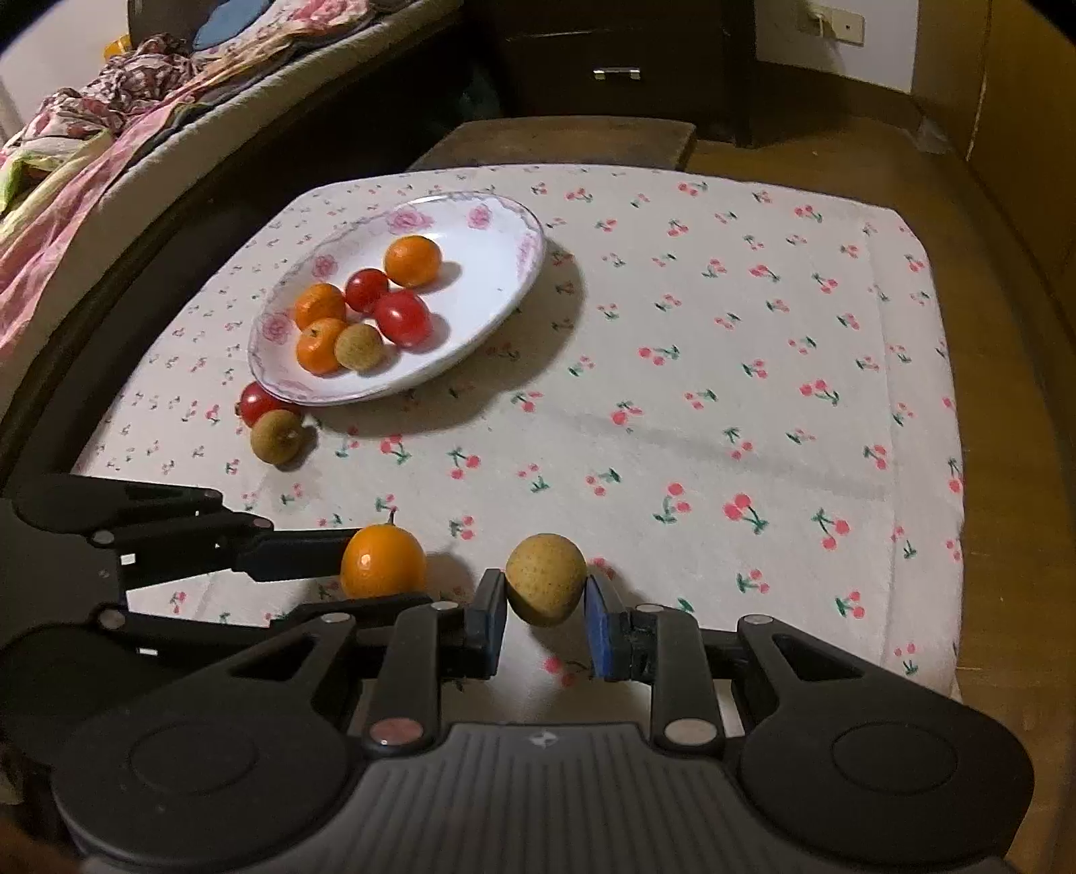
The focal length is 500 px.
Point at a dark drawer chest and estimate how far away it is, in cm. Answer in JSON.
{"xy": [663, 59], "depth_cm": 71.5}
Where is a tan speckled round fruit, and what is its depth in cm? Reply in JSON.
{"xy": [547, 565], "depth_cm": 14.2}
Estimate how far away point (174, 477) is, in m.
0.27
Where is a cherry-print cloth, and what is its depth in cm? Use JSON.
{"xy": [715, 392], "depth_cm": 22.0}
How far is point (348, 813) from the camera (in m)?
0.04
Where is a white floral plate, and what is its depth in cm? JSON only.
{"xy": [491, 241], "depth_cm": 29.3}
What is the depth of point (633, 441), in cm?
21.7
